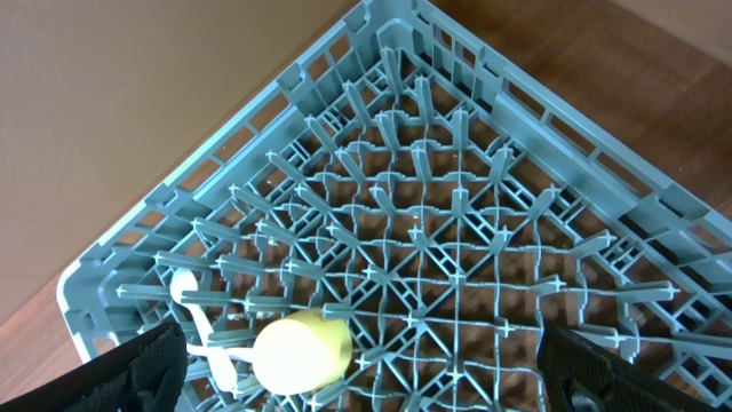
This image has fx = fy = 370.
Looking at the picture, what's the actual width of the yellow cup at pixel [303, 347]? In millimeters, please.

61

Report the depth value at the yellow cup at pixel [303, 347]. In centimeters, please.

29.4

